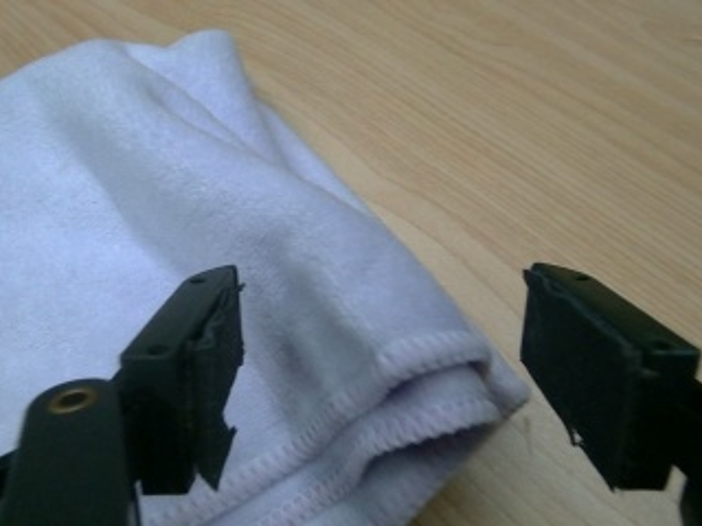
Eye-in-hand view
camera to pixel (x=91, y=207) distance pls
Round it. 0.16 m
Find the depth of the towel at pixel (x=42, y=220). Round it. 0.15 m
